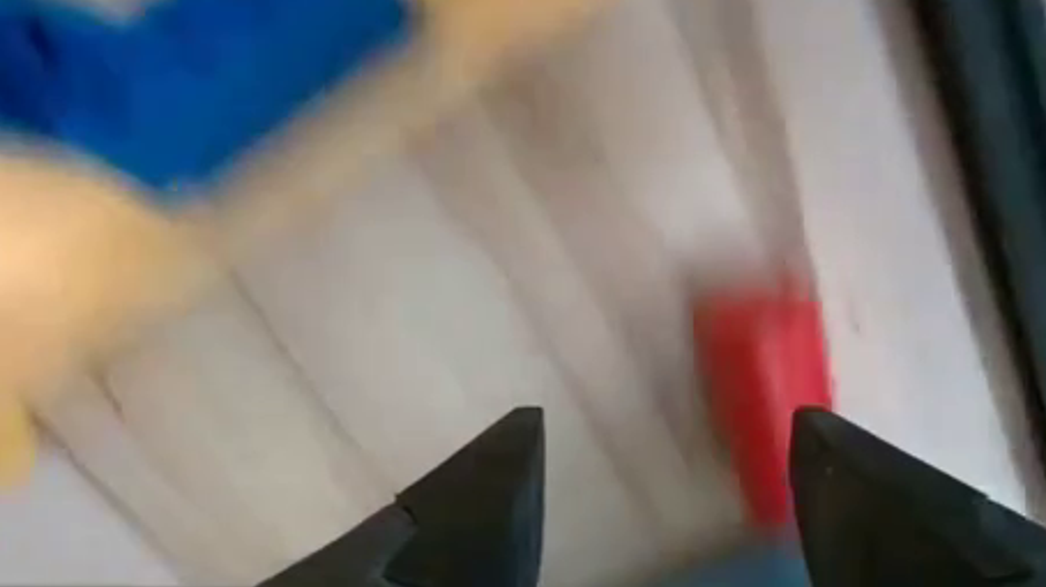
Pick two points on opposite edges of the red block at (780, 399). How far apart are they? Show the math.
Real span: about 3.4 cm
Edges: (707, 413), (830, 391)
Apparent span = sqrt((830 - 707)^2 + (413 - 391)^2) = 125 px
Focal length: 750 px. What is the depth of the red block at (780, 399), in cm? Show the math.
Distance from the camera = focal length * real span / apparent span = 750 * 3.4 / 125 = 20.4 cm
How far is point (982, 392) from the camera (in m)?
0.22
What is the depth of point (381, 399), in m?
0.20
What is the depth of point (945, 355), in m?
0.21
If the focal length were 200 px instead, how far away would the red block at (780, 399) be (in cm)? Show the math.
Distance from the camera = focal length * real span / apparent span = 200 * 3.4 / 125 = 5.4 cm
